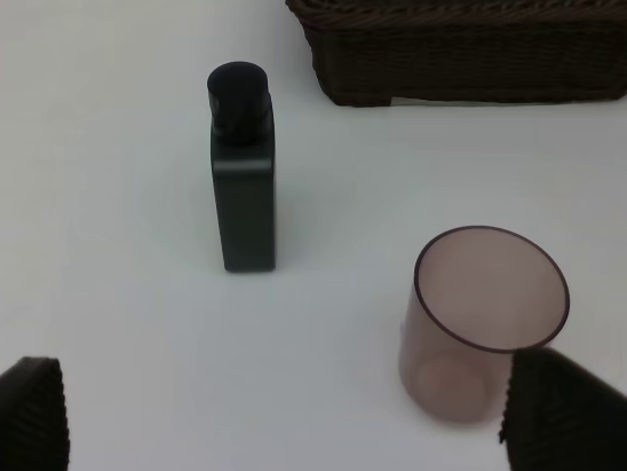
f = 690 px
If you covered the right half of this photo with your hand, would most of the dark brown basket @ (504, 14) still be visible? no
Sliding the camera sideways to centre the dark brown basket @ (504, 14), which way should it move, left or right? right
